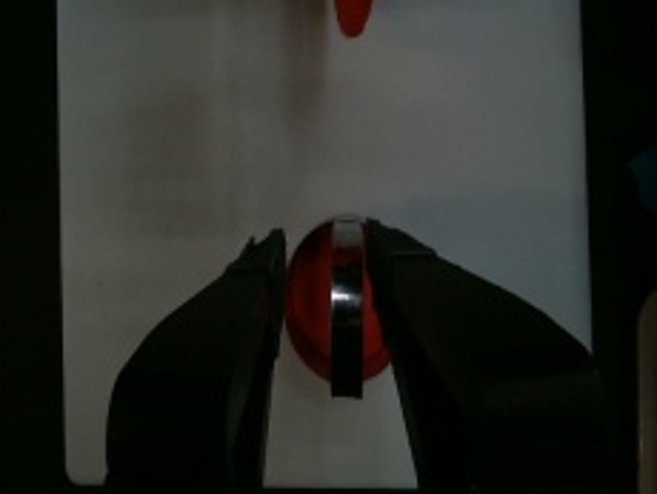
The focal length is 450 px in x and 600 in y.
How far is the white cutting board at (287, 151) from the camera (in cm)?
22.3
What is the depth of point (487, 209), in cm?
21.2
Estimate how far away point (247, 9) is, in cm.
22.3
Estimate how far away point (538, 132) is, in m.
0.21
